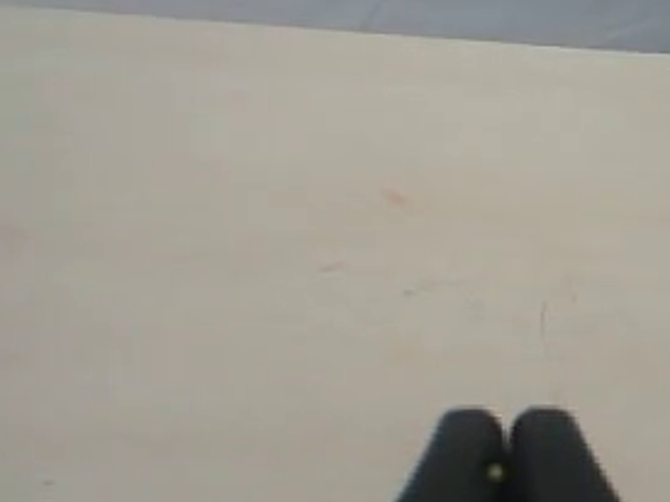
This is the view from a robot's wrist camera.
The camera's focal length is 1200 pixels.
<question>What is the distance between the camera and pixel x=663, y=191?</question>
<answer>The camera is 54.1 cm from pixel x=663, y=191.</answer>
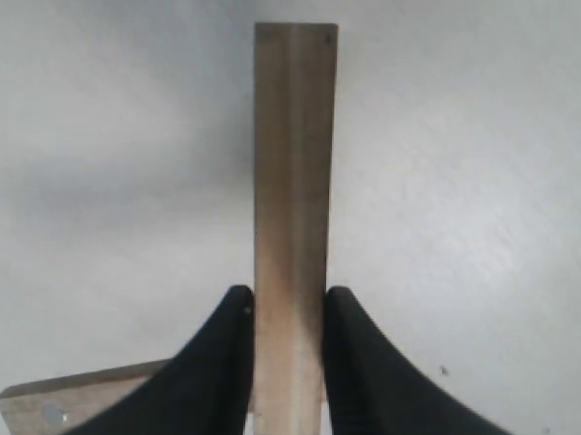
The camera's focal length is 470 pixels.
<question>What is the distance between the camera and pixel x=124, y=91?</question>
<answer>The camera is 16.0 cm from pixel x=124, y=91.</answer>
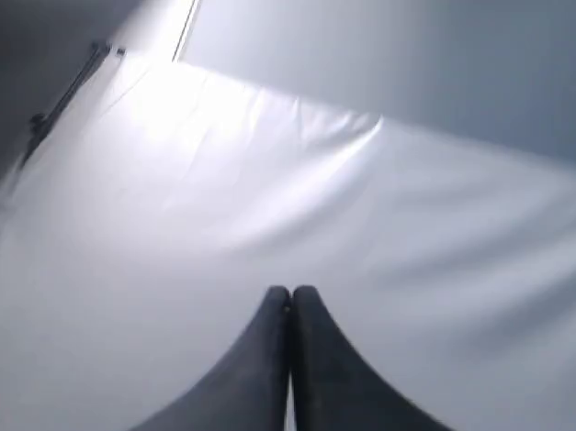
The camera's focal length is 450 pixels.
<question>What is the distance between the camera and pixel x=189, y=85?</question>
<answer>The camera is 100.0 cm from pixel x=189, y=85.</answer>
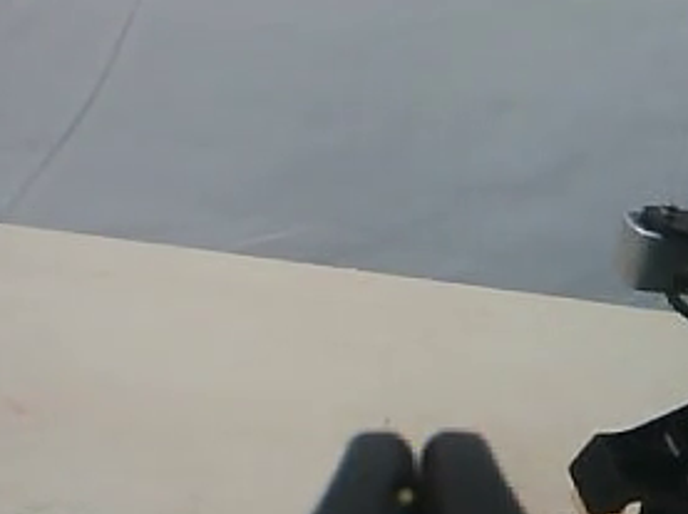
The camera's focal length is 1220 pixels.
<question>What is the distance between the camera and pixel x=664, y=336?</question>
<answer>The camera is 72.5 cm from pixel x=664, y=336.</answer>
